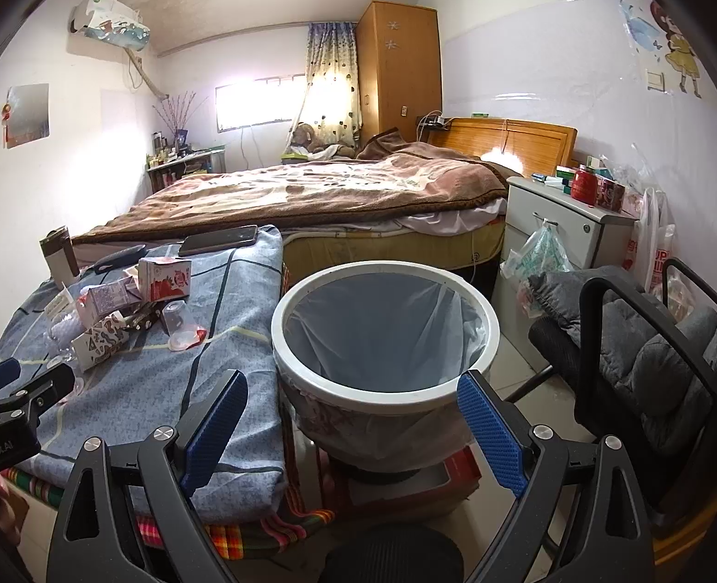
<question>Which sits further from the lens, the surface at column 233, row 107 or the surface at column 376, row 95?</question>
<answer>I think the surface at column 233, row 107.</answer>
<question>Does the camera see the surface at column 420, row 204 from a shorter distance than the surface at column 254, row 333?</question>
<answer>no</answer>
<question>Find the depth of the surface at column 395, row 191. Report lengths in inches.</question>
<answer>Estimated at 37.2 inches.</answer>
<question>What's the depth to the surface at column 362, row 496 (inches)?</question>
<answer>About 13.7 inches from the camera.</answer>
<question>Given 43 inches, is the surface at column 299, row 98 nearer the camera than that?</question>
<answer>no</answer>
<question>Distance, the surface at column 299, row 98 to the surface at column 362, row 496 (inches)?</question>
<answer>Roughly 120.9 inches in a straight line.</answer>
